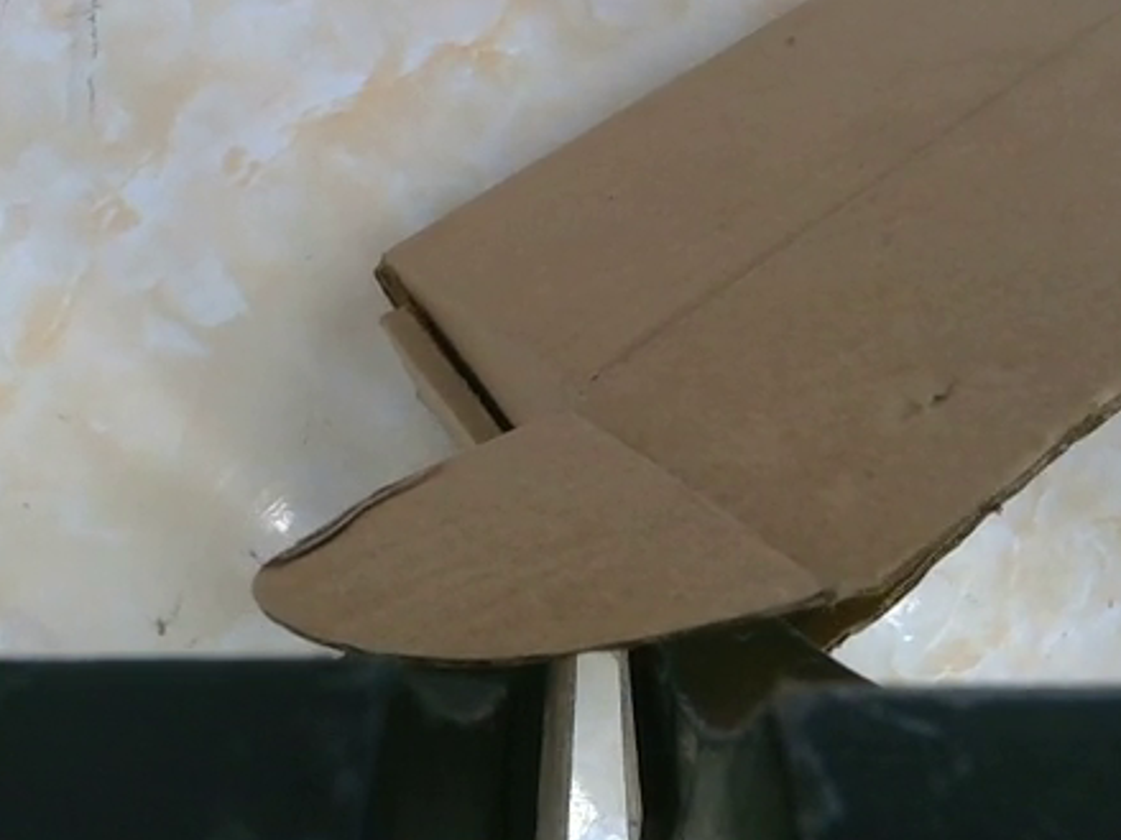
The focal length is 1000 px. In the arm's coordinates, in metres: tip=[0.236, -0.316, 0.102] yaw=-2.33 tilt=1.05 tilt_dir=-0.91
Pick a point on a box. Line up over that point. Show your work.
Box: at (777, 325)
Spot straight below the gripper: (596, 492)
Gap right in the picture ≈ 0.014 m
Gap up in the picture ≈ 0.019 m
Picture right, in the arm's axes = (cos(yaw), sin(yaw)) = (cos(-2.33), sin(-2.33)) = (-0.688, -0.725)
Picture up, in the arm's axes = (-sin(yaw), cos(yaw)) = (0.725, -0.688)
Move = gap right · picture right + gap up · picture up = 0.014 · (-0.688, -0.725) + 0.019 · (0.725, -0.688) = (0.004, -0.023) m
New position = tip + move = (0.236, -0.316) + (0.004, -0.023) = (0.240, -0.339) m
Distance to move = √(0.004² + (-0.023)²) = 0.023 m
Already lined up (within 0.02 m)? 0.023 ≥ 0.02, so no
